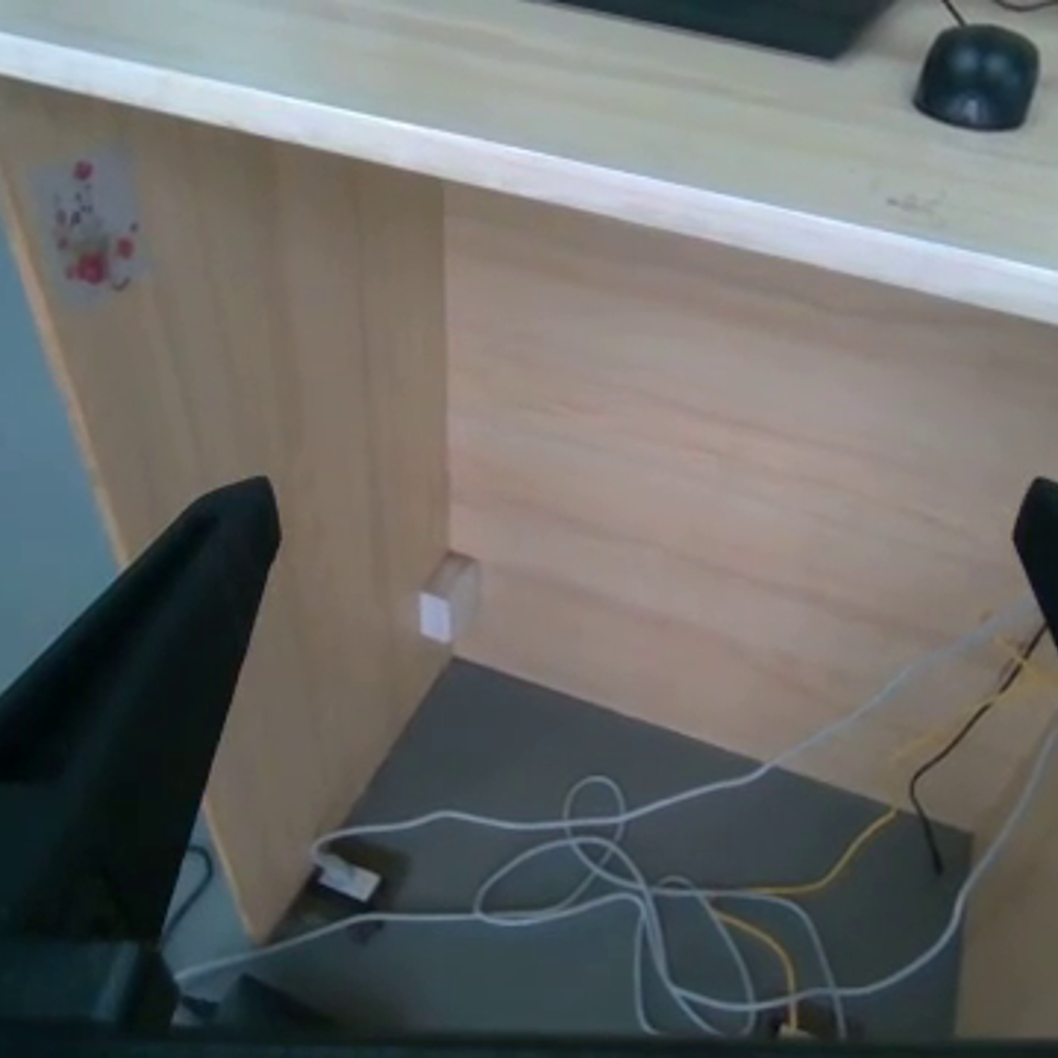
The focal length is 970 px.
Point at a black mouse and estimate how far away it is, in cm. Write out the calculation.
Position in the image: (980, 72)
Endpoints: (923, 63), (1031, 90)
Span in the image = √((1031 - 923)² + (90 - 63)²) = 111 px
Physical span ≈ 5.0 cm
Distance from the camera = focal length · physical span / span in the image = 970 · 5.0 / 111 = 43.7 cm
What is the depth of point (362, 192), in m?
0.763
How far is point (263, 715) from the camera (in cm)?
91.3
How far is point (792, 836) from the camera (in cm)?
116.7
